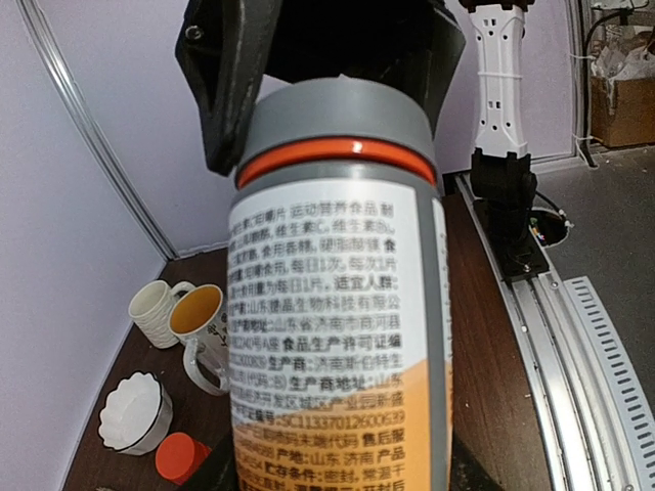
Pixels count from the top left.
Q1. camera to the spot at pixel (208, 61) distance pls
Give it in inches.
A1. 4.0 in

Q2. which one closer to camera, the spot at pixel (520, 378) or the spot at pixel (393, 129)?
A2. the spot at pixel (393, 129)

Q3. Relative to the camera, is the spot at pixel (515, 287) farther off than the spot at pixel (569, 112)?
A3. no

